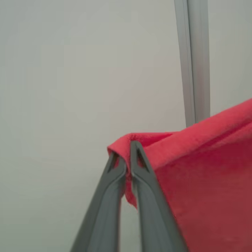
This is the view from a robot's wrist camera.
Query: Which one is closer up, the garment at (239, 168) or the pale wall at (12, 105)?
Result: The garment is in front.
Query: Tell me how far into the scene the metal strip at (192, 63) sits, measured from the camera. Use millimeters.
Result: The metal strip at (192, 63) sits about 378 millimeters away.
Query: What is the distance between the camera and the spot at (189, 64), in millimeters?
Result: Roughly 373 millimeters.
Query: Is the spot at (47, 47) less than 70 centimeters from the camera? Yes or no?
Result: yes
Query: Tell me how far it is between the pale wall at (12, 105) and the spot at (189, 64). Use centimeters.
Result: Approximately 36.0 centimeters.
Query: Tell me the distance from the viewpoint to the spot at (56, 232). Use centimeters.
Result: Roughly 44.2 centimeters.
